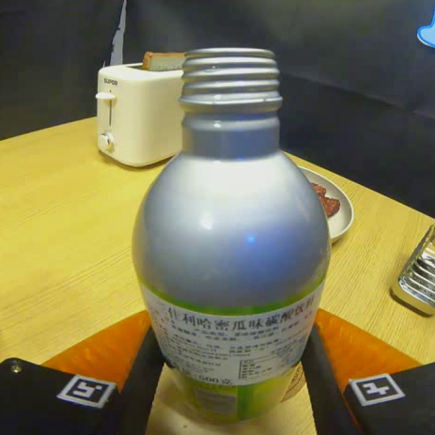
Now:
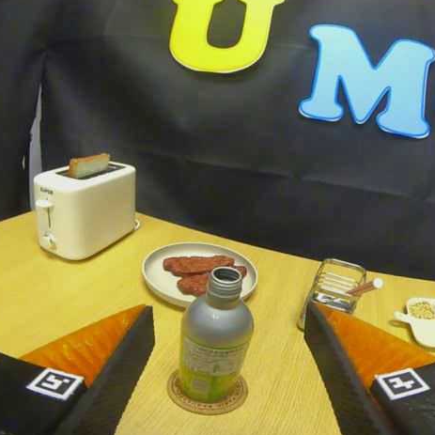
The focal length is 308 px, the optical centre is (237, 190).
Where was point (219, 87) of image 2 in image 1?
[325, 2]
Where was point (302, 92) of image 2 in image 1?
[420, 18]
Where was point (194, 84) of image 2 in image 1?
out of view
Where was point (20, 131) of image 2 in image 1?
[101, 41]
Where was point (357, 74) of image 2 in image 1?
out of view
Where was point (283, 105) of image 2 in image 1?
[398, 29]
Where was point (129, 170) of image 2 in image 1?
hidden
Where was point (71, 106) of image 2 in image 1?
[158, 16]
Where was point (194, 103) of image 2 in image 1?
[299, 15]
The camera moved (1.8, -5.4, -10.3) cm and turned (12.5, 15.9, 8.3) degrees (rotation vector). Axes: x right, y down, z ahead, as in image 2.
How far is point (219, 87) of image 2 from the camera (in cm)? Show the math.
Match in image 1: (325, 2)
Lens distortion: too large to triangulate
Depth ~ 71.9 cm
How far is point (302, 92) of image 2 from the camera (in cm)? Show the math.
Match in image 1: (420, 18)
Lens distortion: too large to triangulate
Depth ~ 66.3 cm
